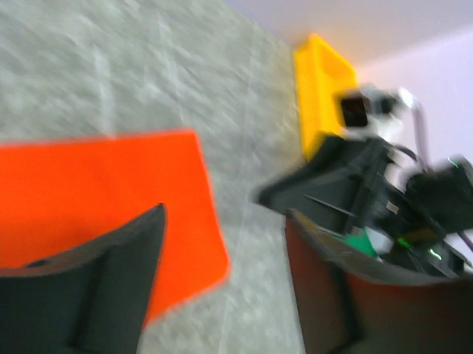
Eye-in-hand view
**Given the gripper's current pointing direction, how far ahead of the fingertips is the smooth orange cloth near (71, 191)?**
8.3cm

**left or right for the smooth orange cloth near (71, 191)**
left

